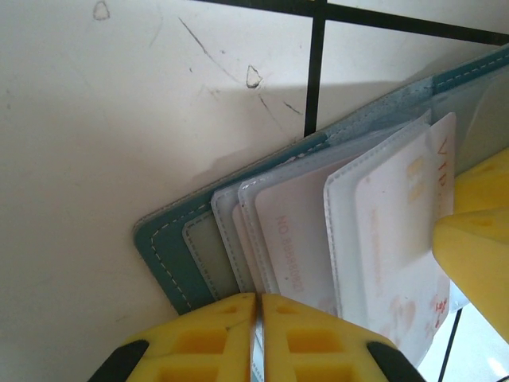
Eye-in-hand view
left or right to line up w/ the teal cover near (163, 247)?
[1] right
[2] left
2
